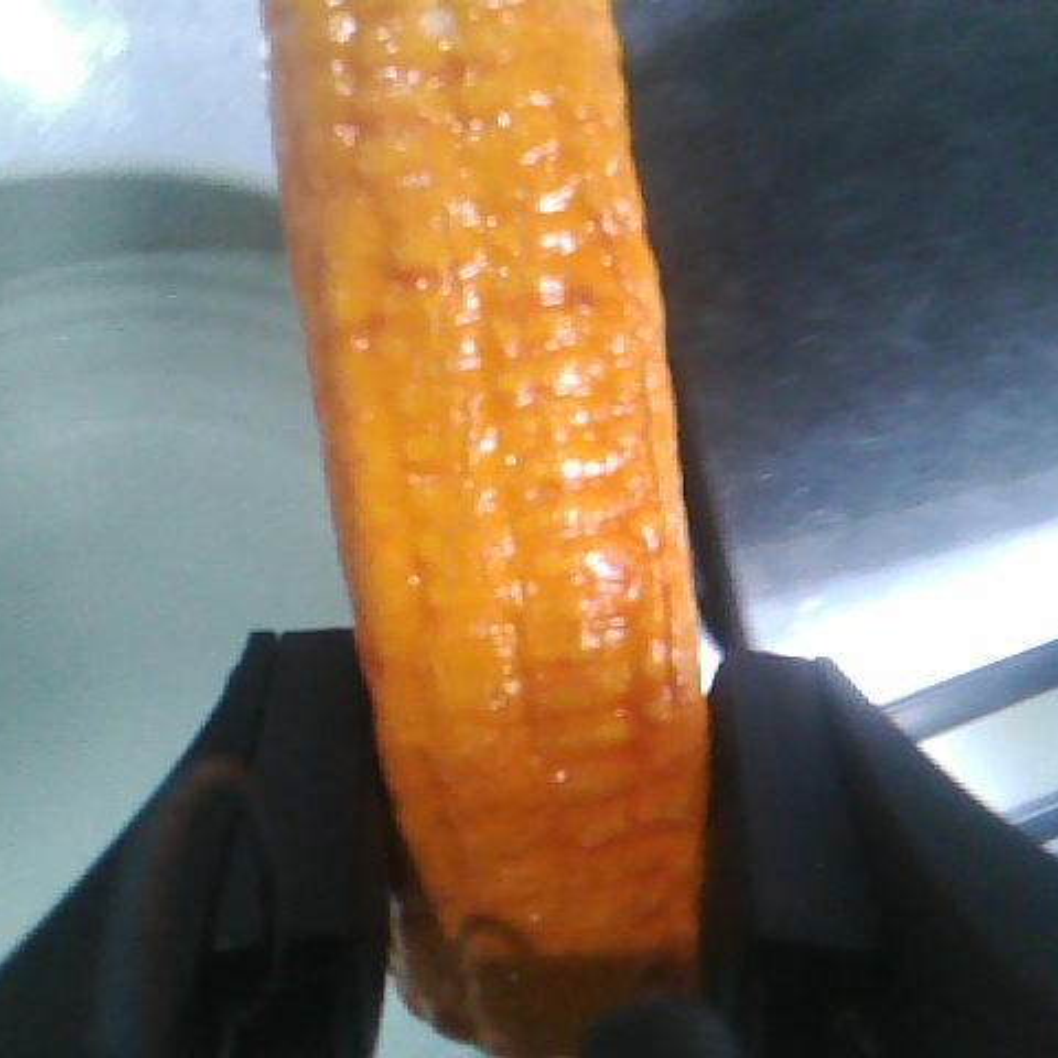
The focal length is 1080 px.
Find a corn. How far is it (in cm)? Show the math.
Location: (474, 276)
Edges: (340, 537), (677, 485)
Size in the image = √((677 - 340)² + (537 - 485)²) = 341 px
Real size ≈ 3.0 cm
Distance from the camera = focal length × real size / size in the image = 1080 × 3.0 / 341 = 9.5 cm
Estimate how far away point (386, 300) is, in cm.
9.0
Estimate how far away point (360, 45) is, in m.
0.090
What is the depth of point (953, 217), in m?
0.195
